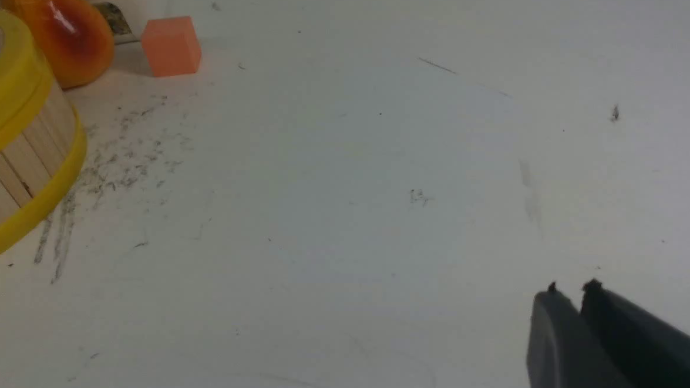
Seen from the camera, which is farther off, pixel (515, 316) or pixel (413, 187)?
Pixel (413, 187)
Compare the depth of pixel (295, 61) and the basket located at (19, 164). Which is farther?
Pixel (295, 61)
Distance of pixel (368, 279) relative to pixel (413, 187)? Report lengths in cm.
Around 7.4cm
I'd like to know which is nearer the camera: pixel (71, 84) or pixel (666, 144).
Pixel (666, 144)
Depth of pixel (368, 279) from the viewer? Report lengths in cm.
Around 28.2cm
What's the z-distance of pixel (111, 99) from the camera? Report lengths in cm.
Around 44.2cm
